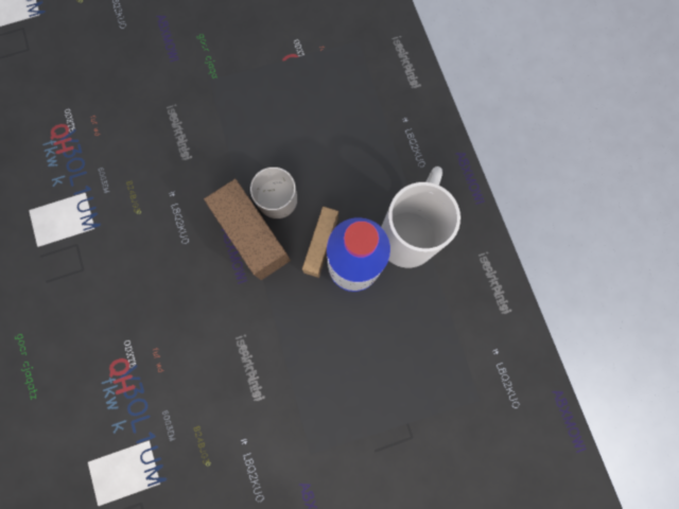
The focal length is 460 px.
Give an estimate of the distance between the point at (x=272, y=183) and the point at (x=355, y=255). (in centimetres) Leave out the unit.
22
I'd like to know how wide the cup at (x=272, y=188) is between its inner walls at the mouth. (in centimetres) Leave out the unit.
5
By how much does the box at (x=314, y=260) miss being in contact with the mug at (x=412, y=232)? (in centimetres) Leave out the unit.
5
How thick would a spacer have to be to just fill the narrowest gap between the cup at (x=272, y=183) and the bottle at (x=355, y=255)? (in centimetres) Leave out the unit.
7
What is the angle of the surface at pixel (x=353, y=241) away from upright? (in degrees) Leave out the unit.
90
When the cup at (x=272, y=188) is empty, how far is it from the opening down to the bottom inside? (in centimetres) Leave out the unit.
4
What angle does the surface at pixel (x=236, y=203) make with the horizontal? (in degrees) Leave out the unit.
0
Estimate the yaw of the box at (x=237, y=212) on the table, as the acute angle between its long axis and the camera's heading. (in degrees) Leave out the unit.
37
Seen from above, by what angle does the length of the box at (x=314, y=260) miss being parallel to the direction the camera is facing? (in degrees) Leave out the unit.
15
